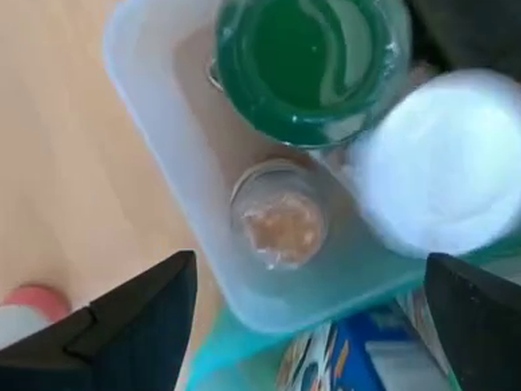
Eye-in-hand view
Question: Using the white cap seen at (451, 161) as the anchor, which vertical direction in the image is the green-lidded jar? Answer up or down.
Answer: Up

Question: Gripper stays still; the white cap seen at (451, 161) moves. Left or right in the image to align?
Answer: Left

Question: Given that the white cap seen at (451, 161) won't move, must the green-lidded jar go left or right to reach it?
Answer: Right

